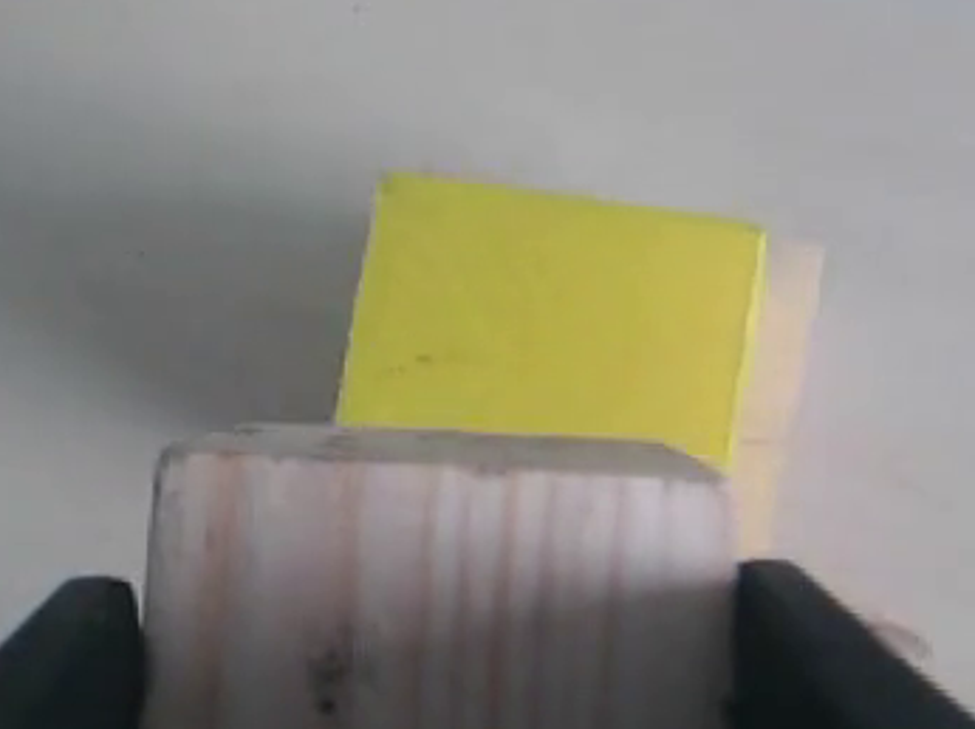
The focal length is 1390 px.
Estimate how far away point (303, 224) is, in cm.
37.0
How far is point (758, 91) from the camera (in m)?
0.342
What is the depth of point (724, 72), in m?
0.345
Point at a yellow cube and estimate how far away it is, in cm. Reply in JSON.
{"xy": [518, 312], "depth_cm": 20.8}
